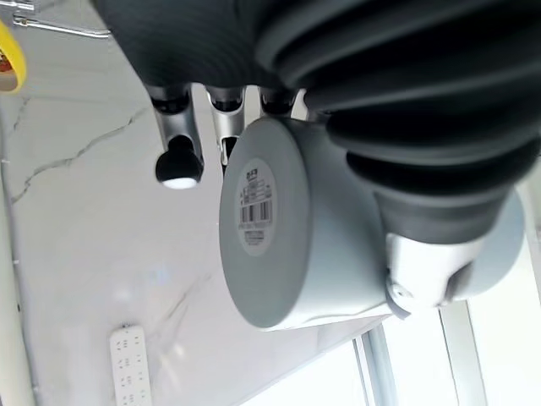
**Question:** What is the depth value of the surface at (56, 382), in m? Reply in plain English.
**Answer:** The surface at (56, 382) is at a depth of 0.510m.

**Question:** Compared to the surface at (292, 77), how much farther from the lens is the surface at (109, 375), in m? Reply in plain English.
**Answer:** The surface at (109, 375) sits deeper in the scene than the surface at (292, 77), by 0.492m.

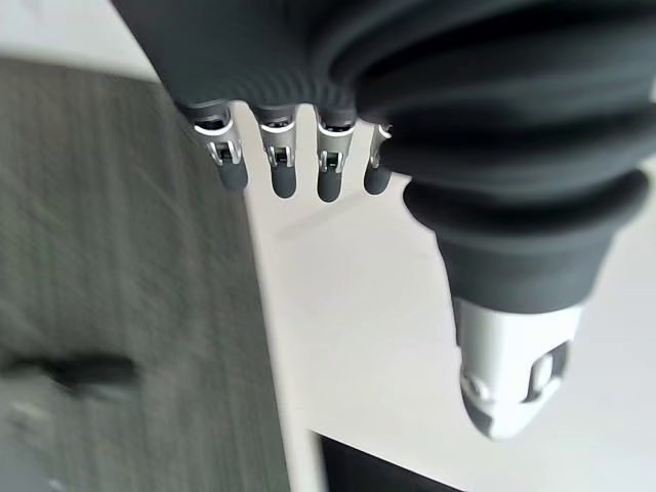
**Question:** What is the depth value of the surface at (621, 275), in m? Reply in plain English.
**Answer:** The surface at (621, 275) is at a depth of 0.251m.

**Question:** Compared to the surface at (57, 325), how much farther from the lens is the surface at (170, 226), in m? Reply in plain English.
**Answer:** The surface at (170, 226) sits deeper in the scene than the surface at (57, 325), by 0.133m.

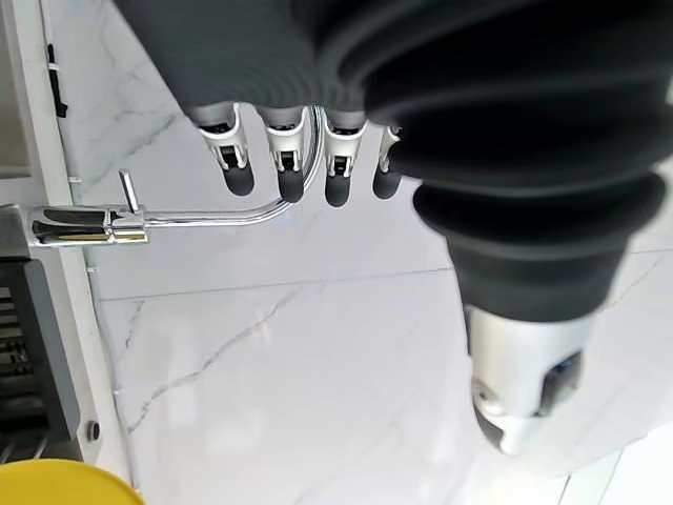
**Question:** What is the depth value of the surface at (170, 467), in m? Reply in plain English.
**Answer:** The surface at (170, 467) is at a depth of 0.591m.

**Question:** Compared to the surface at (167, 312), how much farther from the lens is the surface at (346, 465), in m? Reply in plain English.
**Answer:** The surface at (346, 465) sits deeper in the scene than the surface at (167, 312), by 0.240m.

